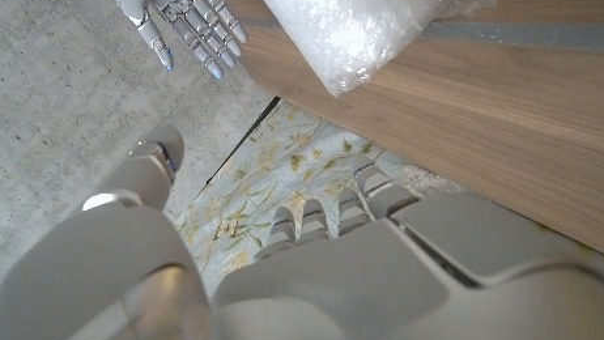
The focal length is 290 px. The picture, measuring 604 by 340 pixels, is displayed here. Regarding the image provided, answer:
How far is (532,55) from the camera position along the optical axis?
0.26 m

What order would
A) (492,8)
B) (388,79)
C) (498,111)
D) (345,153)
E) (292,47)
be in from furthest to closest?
(345,153), (292,47), (388,79), (498,111), (492,8)

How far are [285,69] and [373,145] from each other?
0.26m

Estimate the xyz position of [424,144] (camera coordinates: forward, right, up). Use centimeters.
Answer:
(48.5, 18.8, 3.7)

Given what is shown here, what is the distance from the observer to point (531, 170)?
362mm

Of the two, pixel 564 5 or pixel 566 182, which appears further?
pixel 566 182

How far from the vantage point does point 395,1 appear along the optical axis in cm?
21.0

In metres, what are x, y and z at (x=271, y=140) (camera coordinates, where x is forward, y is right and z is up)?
(0.843, -0.094, 0.079)

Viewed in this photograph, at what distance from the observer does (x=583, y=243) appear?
15.38 inches

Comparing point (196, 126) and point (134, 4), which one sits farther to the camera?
point (196, 126)

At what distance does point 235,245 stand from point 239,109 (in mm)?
432

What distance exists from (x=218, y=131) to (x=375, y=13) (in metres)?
0.77

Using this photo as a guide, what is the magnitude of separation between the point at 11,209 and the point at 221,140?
23.47 inches

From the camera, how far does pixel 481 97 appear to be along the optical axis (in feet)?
1.09

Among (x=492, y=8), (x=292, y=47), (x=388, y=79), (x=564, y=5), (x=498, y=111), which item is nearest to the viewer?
(x=564, y=5)

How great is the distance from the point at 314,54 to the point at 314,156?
45.5 centimetres

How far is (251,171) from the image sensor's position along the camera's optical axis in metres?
0.81

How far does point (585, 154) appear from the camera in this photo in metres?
0.30

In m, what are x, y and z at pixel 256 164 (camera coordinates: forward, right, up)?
(0.815, -0.132, 0.016)

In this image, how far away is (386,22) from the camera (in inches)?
8.44

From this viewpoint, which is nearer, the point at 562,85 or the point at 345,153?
the point at 562,85

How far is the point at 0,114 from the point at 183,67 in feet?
1.51

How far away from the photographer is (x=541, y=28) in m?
0.24
